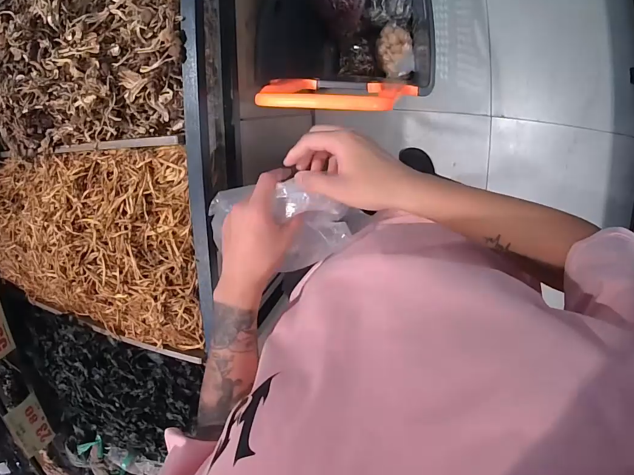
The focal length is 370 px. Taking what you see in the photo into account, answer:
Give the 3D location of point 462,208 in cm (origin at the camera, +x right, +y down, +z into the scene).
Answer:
(14.1, -2.5, 33.9)

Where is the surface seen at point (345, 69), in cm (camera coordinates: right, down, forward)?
(11.1, -56.3, 117.3)

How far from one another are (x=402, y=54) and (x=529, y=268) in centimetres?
90.7

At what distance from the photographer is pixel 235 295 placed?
0.392 meters

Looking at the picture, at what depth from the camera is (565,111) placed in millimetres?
1222

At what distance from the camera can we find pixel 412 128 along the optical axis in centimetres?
129.8

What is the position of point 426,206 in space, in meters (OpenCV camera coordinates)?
(0.105, -0.028, 0.342)

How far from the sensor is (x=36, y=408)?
840 mm

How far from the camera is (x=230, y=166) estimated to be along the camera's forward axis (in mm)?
704

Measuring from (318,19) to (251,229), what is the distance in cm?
100.2

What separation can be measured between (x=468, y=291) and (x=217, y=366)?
0.287m

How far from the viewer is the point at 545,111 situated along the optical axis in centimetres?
122.2

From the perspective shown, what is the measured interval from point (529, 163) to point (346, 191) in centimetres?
125.4

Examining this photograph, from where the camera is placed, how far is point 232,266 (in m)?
0.398

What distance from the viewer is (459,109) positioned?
123.9 cm

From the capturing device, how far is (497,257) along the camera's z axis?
0.359 meters
